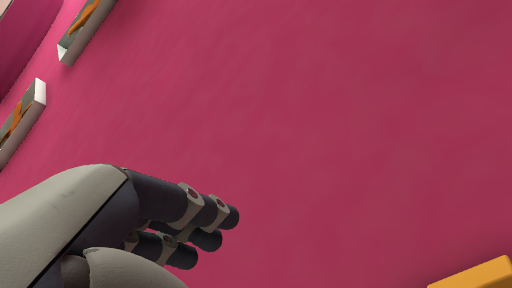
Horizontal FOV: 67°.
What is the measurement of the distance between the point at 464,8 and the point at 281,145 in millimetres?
221

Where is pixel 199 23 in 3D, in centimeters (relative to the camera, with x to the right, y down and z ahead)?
(-11.3, -24.1, 77.8)

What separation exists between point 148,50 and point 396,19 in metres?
0.66

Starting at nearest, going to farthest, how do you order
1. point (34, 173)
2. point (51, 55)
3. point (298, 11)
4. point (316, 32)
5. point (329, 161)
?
point (329, 161) < point (316, 32) < point (298, 11) < point (34, 173) < point (51, 55)

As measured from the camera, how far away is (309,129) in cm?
42.0

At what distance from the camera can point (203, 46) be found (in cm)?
71.3

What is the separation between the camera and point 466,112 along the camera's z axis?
306 mm

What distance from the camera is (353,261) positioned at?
31.4 cm

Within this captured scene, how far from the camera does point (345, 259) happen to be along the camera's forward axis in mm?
320

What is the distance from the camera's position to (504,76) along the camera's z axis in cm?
29.8

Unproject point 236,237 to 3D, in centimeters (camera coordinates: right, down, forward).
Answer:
(-2.1, 10.1, 42.1)

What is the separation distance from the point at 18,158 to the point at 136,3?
688 mm

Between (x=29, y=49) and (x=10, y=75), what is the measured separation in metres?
0.20

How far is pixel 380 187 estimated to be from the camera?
0.33 metres

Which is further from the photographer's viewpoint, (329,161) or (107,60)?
(107,60)

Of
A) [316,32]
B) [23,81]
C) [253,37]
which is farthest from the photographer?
[23,81]

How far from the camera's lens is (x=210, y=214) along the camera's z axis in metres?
0.16

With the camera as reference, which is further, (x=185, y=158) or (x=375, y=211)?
(x=185, y=158)

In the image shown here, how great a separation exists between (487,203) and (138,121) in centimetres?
63.6

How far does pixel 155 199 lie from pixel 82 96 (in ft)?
3.73

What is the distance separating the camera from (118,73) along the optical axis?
3.292ft

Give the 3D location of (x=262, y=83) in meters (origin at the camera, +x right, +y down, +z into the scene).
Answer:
(0.009, -0.081, 0.523)

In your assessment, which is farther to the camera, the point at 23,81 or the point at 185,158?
the point at 23,81
